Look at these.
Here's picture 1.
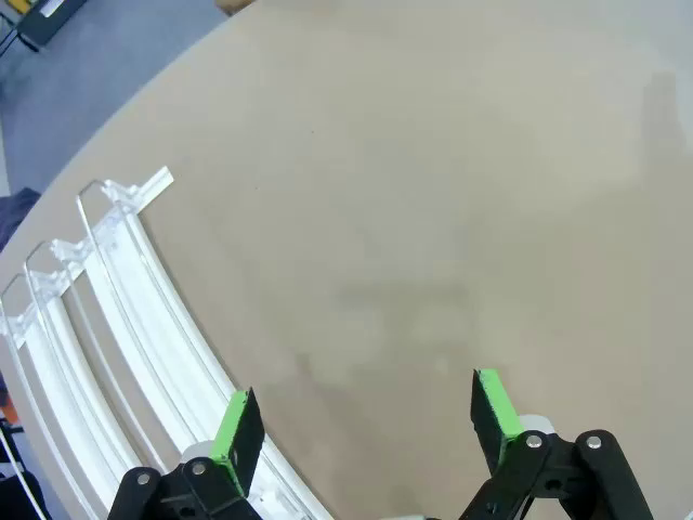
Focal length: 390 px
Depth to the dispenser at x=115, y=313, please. The dispenser at x=115, y=313 has a depth from the camera of 26.3 centimeters.
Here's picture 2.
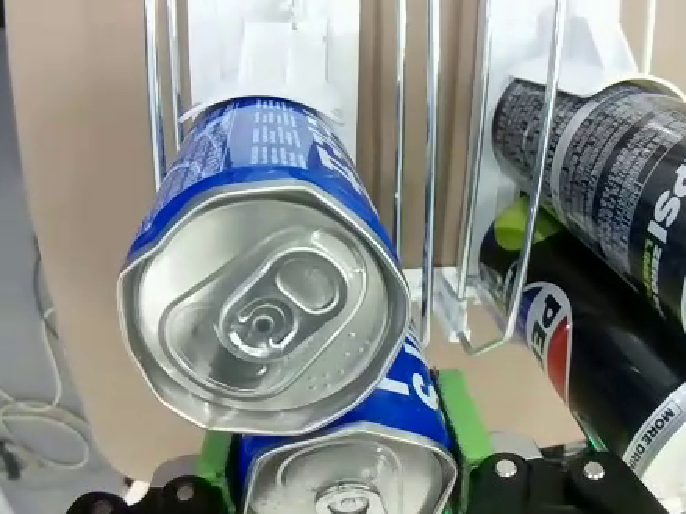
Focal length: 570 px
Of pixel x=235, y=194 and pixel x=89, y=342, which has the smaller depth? Between pixel x=235, y=194 and pixel x=89, y=342, the one more in the foreground is pixel x=235, y=194.
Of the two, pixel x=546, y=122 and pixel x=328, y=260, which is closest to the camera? Of pixel x=546, y=122 and pixel x=328, y=260, the camera is closer to pixel x=328, y=260.
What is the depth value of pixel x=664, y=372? Measured from the camera, pixel x=664, y=372 is 13.5 centimeters away.
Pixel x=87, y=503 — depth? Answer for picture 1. From the lens, pixel x=87, y=503 is about 25.6 centimeters away.
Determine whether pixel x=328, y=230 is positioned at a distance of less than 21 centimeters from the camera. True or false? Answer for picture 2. True
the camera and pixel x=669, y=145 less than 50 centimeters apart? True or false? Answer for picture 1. True
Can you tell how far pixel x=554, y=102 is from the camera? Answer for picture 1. The camera sees pixel x=554, y=102 at a depth of 24.3 centimeters.
